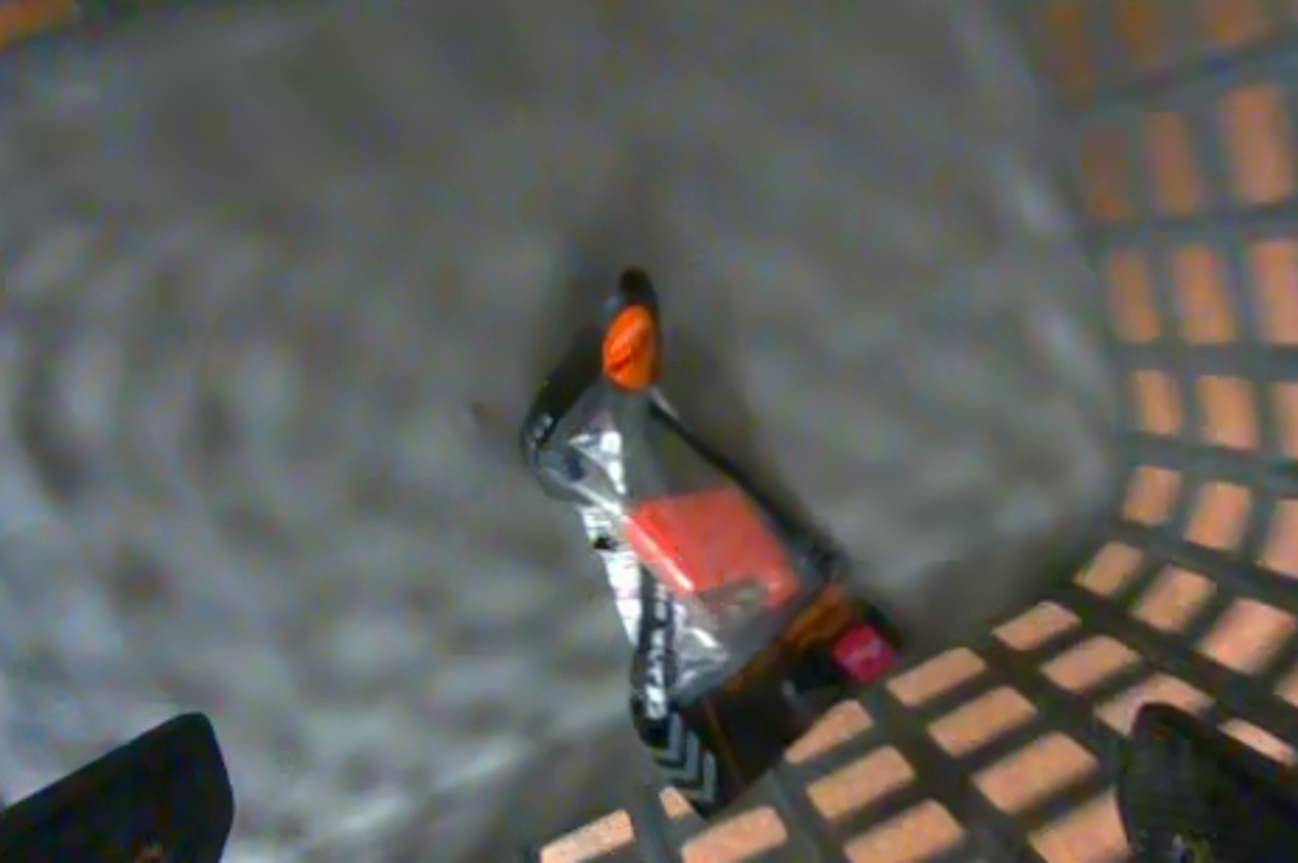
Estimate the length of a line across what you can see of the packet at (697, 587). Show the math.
Actual size ≈ 11.8 cm
Edges: (548, 376), (800, 733)
Apparent size = sqrt((800 - 548)^2 + (733 - 376)^2) = 437 px
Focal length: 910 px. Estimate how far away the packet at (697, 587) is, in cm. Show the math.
Distance from the camera = focal length * actual size / apparent size = 910 * 11.8 / 437 = 24.6 cm
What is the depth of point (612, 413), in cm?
23.3
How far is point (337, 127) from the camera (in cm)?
22.3
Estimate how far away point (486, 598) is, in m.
0.25
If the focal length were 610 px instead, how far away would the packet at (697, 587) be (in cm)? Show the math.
Distance from the camera = focal length * actual size / apparent size = 610 * 11.8 / 437 = 16.5 cm
